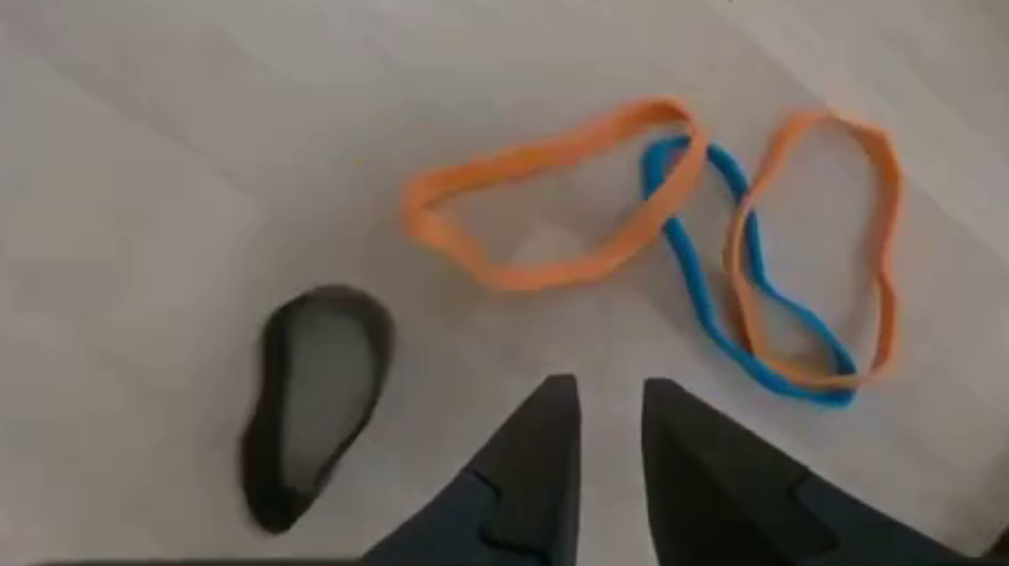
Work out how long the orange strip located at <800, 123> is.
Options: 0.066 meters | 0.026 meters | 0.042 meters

0.066 meters

